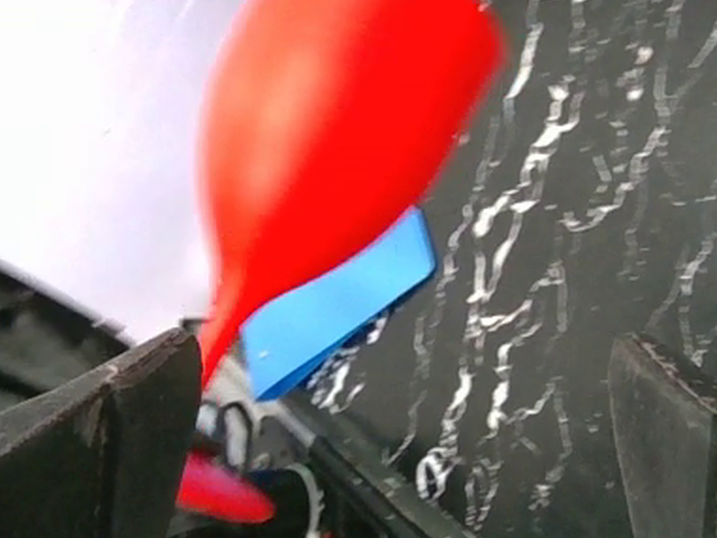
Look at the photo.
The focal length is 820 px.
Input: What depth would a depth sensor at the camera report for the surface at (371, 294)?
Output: around 60.4 centimetres
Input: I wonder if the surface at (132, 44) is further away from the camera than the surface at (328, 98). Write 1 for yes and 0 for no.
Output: 1
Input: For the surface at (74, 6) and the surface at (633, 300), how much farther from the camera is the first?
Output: around 30.1 centimetres
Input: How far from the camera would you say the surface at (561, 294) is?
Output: around 46.5 centimetres
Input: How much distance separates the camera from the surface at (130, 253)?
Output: around 81.9 centimetres
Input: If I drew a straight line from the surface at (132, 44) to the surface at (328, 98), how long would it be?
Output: around 57.9 centimetres
